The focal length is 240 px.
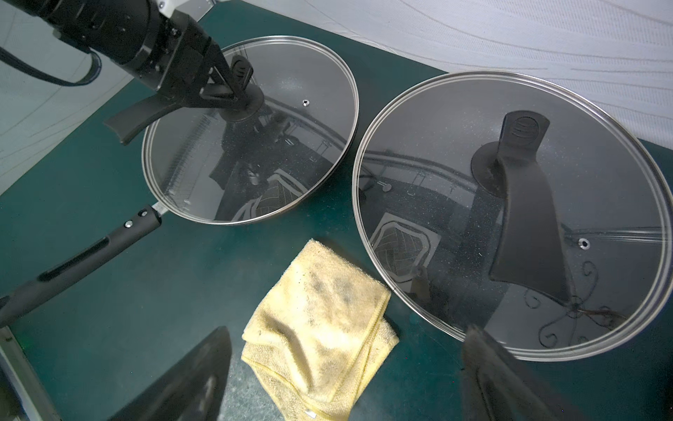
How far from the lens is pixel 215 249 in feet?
1.19

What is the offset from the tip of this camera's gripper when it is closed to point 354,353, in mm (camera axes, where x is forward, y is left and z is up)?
(181, -16, -110)

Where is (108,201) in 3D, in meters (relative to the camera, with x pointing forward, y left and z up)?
(0.423, 0.417, 0.008)

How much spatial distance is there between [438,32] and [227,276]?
20.00 inches

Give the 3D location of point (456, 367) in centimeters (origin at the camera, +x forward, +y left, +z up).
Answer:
(26.9, -13.2, -17.1)

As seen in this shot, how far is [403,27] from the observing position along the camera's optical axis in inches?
17.22

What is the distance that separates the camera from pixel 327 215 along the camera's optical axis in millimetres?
362

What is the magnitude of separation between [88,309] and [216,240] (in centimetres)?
20.3

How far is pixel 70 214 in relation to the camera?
0.42 meters

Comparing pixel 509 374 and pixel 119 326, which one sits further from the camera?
pixel 119 326

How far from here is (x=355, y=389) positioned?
0.890ft

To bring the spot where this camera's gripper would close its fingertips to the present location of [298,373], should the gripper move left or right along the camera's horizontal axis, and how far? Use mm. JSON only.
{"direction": "left", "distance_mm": 48}

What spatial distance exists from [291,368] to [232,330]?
0.10 m

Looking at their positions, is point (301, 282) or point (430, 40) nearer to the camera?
point (301, 282)

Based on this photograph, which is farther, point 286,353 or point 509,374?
point 286,353

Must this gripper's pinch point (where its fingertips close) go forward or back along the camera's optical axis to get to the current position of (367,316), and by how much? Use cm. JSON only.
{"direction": "forward", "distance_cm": 19.4}

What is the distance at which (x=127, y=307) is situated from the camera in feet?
1.12

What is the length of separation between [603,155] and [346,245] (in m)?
0.32

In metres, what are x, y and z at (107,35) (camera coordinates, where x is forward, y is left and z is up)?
(0.183, 0.182, 0.124)

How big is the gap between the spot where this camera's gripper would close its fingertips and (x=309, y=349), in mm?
220

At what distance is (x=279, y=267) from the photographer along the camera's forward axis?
339 millimetres

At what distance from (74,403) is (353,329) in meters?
0.37

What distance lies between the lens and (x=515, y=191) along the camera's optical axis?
0.569ft

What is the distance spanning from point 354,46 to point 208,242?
45.8cm

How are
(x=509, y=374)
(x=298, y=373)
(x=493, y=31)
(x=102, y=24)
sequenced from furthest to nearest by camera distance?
(x=493, y=31) > (x=298, y=373) > (x=102, y=24) > (x=509, y=374)

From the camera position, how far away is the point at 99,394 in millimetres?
302

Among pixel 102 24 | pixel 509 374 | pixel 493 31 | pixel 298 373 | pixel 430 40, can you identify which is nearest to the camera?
pixel 509 374
